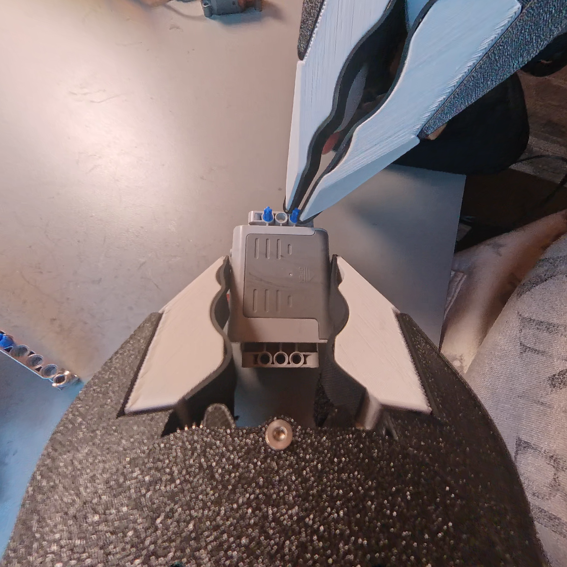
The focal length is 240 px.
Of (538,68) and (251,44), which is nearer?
(251,44)

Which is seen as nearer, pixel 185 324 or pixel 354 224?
pixel 185 324

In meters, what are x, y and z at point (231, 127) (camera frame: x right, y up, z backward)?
(-0.042, 0.125, -0.191)

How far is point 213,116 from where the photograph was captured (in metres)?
0.193

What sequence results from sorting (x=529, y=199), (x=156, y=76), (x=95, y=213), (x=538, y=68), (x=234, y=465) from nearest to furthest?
(x=234, y=465) → (x=95, y=213) → (x=156, y=76) → (x=529, y=199) → (x=538, y=68)

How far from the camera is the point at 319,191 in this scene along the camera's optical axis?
118mm

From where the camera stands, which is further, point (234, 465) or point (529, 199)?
point (529, 199)

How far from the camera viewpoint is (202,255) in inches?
6.36

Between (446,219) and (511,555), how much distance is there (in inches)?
7.50

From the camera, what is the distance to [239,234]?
13.3 centimetres

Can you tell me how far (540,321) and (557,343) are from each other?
12mm

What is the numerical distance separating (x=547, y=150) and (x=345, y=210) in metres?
1.691

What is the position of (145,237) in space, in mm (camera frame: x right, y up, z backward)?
(-94, 31, -162)

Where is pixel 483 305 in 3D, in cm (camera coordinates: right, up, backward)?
(13.1, -1.4, -15.6)

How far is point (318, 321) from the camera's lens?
0.123 m

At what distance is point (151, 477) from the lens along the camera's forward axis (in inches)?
1.78

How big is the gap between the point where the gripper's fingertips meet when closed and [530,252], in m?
0.182

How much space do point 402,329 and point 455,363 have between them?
0.090 meters

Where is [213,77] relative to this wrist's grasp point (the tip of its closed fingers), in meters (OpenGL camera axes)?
(-0.060, 0.162, -0.051)

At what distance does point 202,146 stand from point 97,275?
121mm

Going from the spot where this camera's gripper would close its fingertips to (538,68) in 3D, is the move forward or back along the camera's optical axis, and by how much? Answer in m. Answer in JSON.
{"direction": "forward", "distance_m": 0.586}

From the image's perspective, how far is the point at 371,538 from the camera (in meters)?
0.039

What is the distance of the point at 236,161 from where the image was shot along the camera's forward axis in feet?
0.601

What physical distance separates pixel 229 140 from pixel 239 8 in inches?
5.84

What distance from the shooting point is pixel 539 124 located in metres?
1.206

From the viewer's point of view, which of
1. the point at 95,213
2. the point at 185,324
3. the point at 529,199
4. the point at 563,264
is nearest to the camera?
the point at 185,324

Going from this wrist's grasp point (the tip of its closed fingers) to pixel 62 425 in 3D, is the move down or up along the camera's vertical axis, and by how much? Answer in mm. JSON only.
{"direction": "down", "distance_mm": 48}
